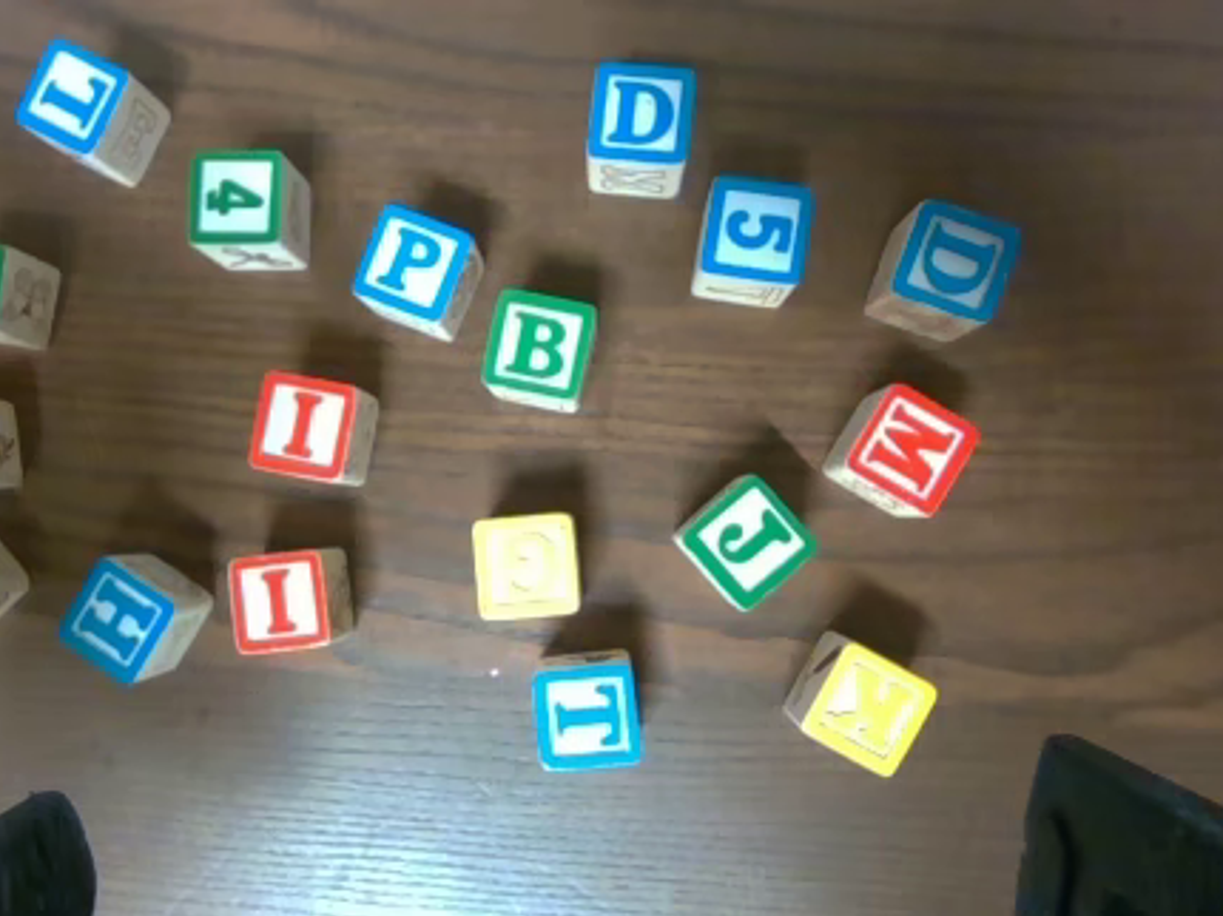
Q1. Along the viewing direction, how far away is the yellow-faced cube at pixel (527, 581)?
A) 548 millimetres B) 279 millimetres
A1. B) 279 millimetres

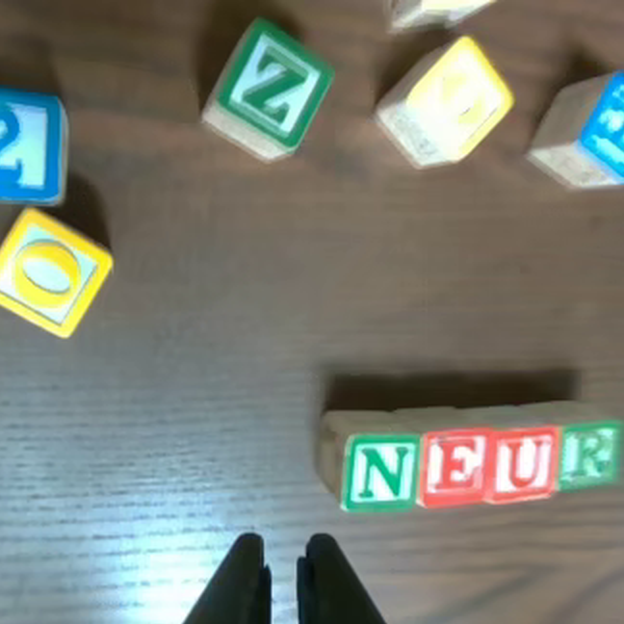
Q2. Along the viewing direction, how far away is the blue cube at pixel (6, 124)?
A) 177 millimetres B) 118 millimetres
A2. A) 177 millimetres

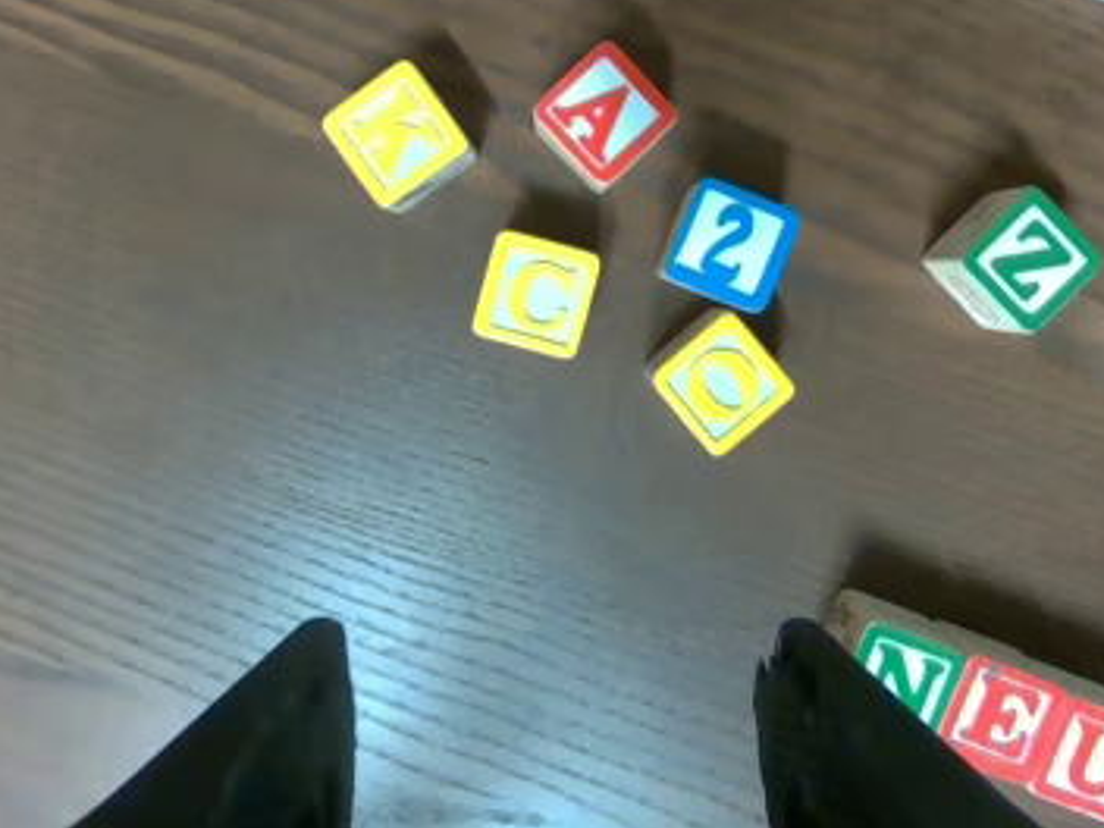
Q3. Along the viewing direction, how far away is the green-edged cube at pixel (1011, 258)?
A) 131 millimetres B) 278 millimetres C) 405 millimetres D) 191 millimetres
A3. B) 278 millimetres

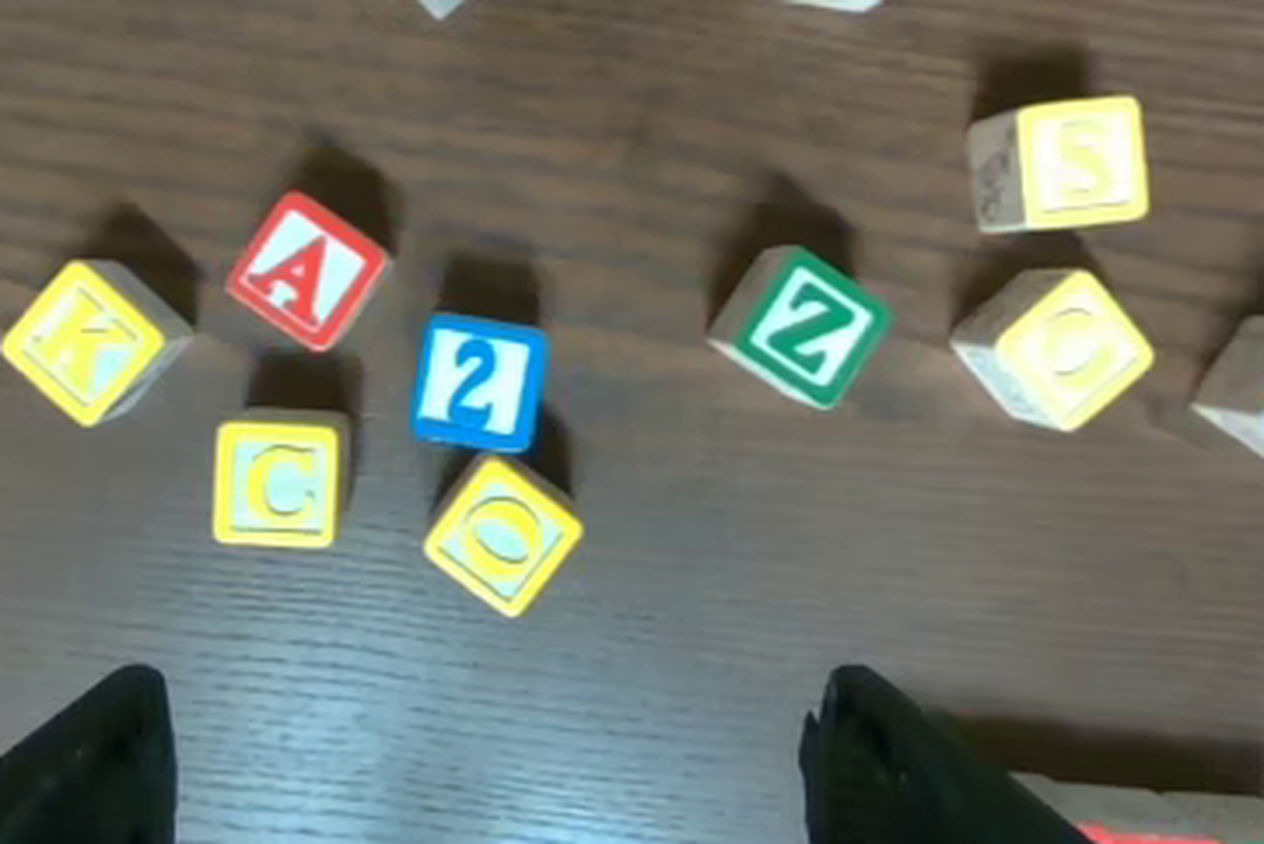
Q4. Along the viewing direction, how far away is the green-edged cube at pixel (803, 323)?
A) 277 millimetres B) 181 millimetres
A4. A) 277 millimetres

